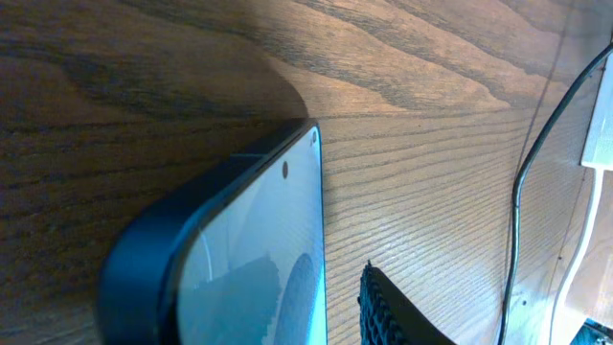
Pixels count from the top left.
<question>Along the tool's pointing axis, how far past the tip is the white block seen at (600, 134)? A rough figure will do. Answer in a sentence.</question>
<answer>That'd be 218mm.</answer>
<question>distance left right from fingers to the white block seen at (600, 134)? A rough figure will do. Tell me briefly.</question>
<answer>Estimate: 286mm right.</answer>
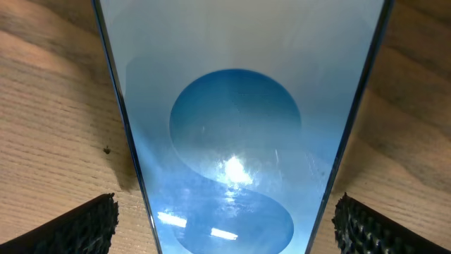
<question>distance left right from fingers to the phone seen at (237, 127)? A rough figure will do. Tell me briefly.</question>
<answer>Estimate: 5mm right.</answer>
